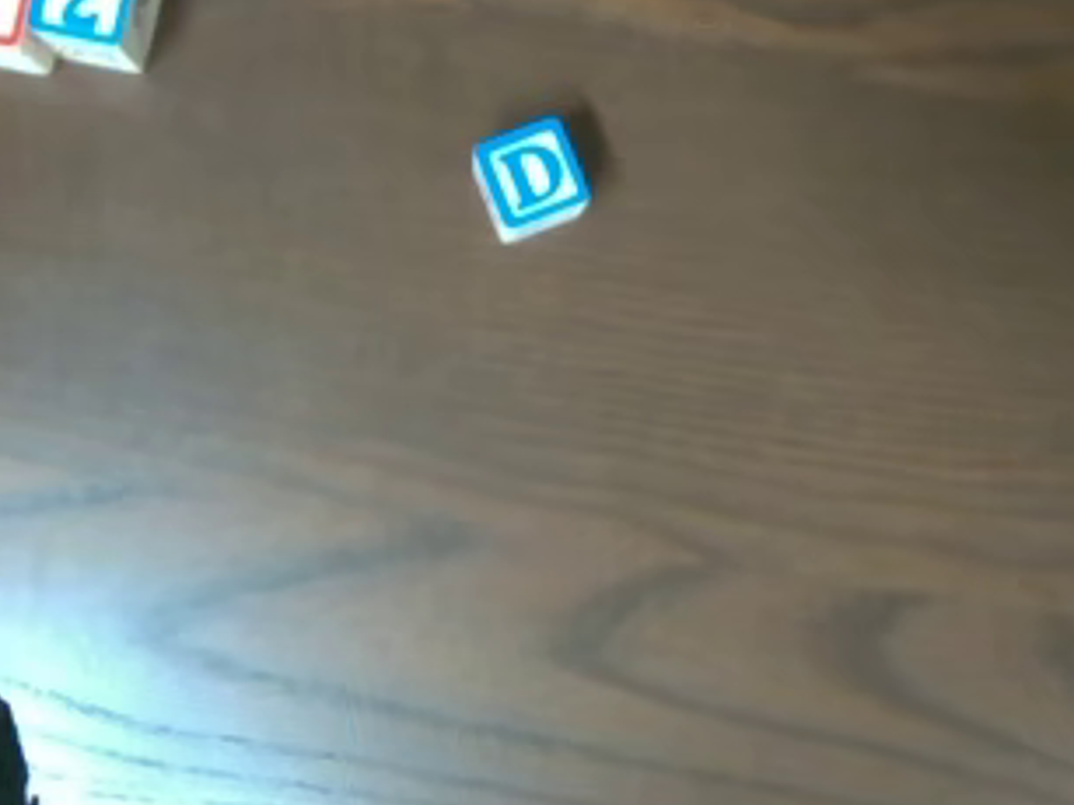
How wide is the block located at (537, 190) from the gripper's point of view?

3.3 centimeters

